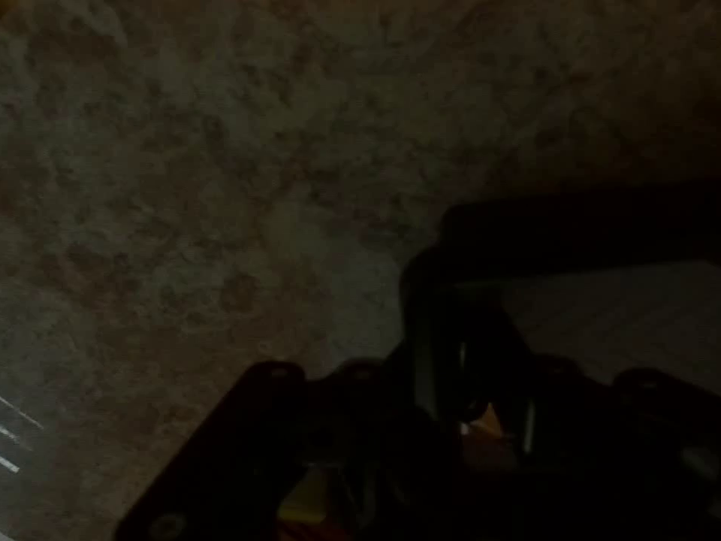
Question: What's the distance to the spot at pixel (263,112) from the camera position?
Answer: 141 millimetres.

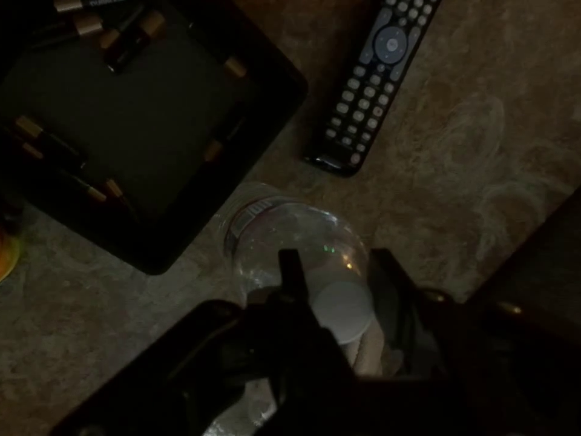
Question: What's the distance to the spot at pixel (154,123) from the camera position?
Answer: 309 millimetres.

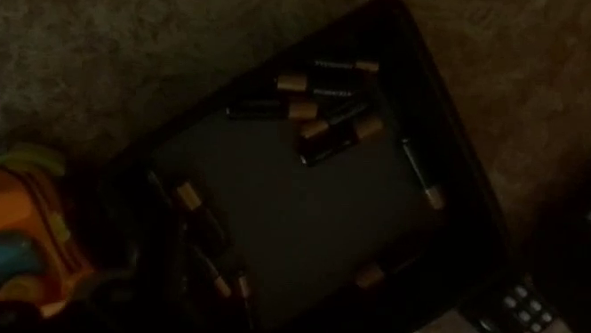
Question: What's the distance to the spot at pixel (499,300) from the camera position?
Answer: 407 millimetres.

